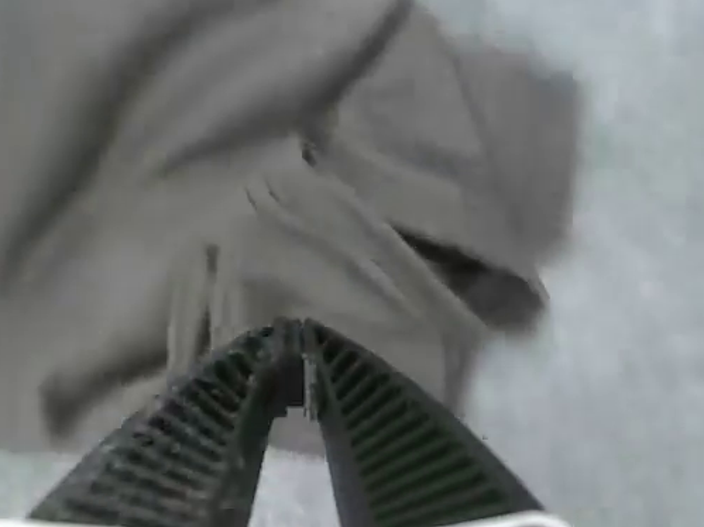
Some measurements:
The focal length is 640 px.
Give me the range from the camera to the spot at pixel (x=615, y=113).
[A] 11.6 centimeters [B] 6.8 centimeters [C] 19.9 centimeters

C

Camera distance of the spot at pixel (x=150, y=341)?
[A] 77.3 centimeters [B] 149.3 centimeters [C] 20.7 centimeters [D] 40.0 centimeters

C

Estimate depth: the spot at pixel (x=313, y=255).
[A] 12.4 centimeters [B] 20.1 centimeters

B

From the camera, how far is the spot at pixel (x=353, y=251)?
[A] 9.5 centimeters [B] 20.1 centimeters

B

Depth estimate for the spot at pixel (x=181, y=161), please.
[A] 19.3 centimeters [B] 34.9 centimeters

A

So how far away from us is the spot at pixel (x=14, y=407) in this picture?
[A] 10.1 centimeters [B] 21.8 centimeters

B

